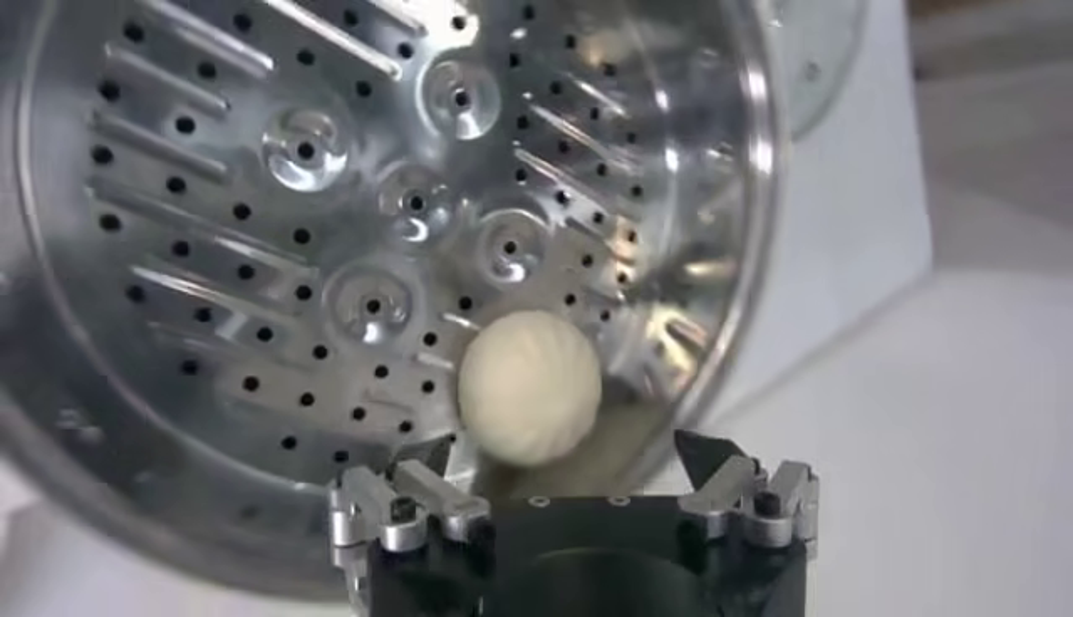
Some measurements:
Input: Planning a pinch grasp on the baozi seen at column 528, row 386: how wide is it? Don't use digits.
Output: Seven centimetres.
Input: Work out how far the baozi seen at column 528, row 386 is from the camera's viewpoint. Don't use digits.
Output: Twenty-six centimetres.
